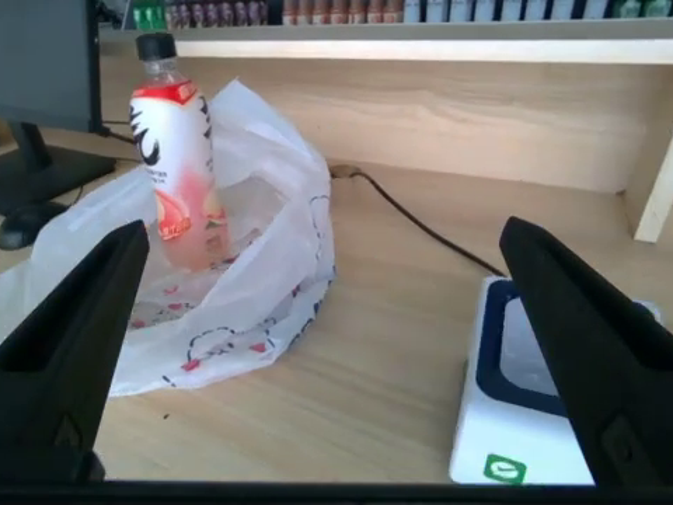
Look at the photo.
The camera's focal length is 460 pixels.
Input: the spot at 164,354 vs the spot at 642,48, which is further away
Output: The spot at 642,48, I'd say.
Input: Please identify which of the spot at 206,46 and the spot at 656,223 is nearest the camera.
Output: The spot at 656,223, I think.
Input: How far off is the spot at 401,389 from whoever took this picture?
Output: It's roughly 30.0 centimeters from the lens.
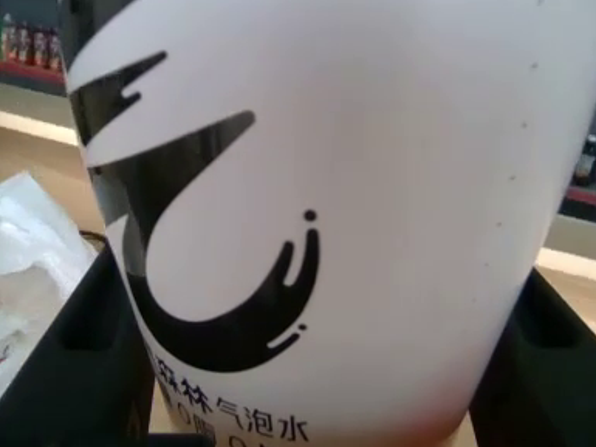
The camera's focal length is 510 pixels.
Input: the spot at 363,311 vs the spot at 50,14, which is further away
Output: The spot at 50,14, I'd say.
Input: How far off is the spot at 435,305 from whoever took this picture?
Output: It's roughly 6.7 centimeters from the lens.
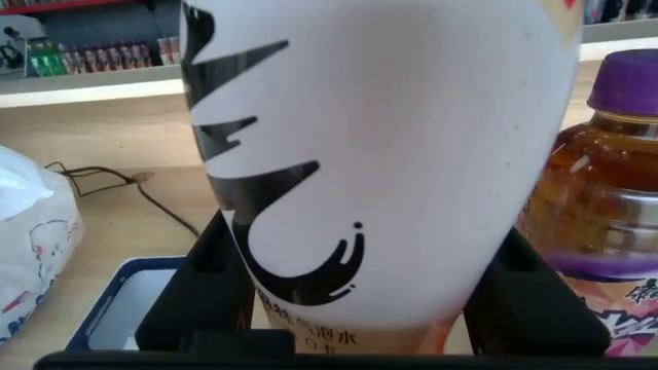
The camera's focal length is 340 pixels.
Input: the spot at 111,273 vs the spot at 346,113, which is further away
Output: The spot at 111,273, I'd say.
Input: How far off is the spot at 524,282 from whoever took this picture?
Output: It's roughly 7.7 centimeters from the lens.
